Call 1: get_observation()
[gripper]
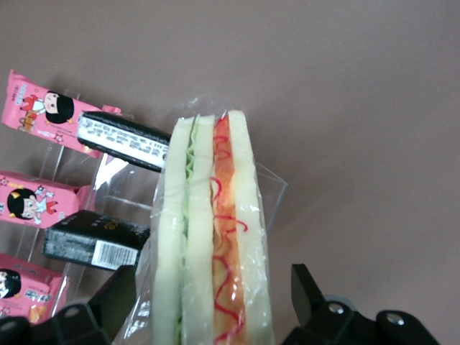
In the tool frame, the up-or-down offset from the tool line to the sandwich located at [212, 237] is 2.5 cm up.
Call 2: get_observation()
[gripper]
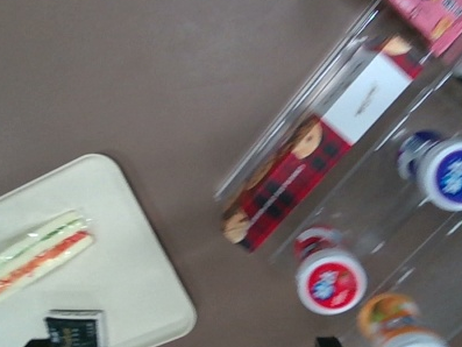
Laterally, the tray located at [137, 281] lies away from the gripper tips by 9.5 cm left.
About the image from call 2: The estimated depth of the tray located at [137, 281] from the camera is 58.3 cm.
